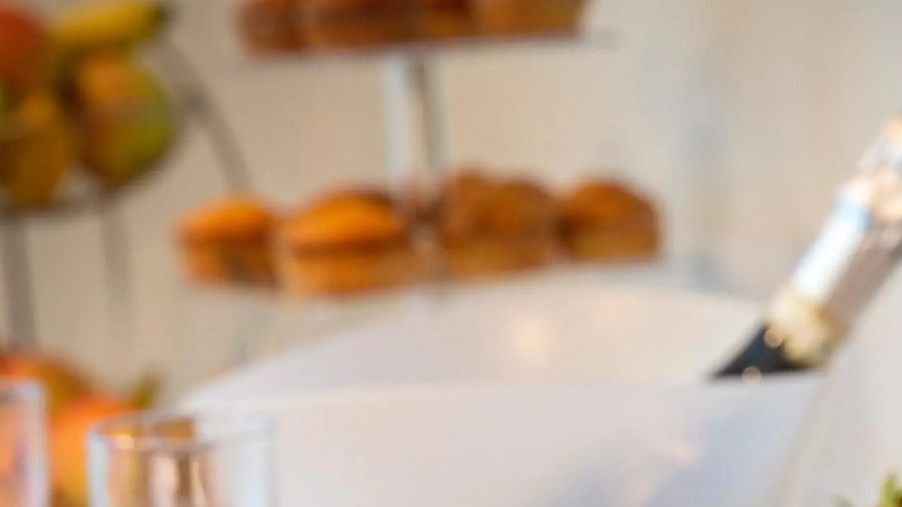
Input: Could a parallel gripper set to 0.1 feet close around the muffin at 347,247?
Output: No
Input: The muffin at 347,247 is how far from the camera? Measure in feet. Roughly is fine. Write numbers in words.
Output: Five feet
